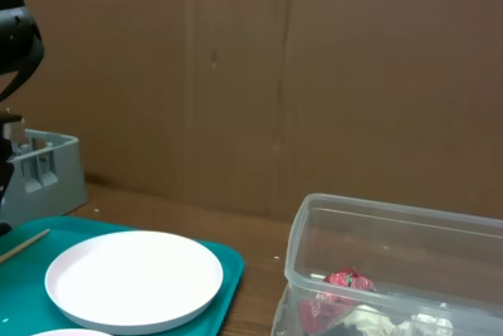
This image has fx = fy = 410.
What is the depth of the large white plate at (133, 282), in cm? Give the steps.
Real span: about 17.9 cm
Opposite edges: (45, 283), (220, 283)
Span in the image = 220 - 45 = 175 px
Distance from the camera = focal length * real span / span in the image = 410 * 17.9 / 175 = 41.9 cm
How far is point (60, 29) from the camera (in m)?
0.651
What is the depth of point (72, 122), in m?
0.711
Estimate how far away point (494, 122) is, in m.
0.493
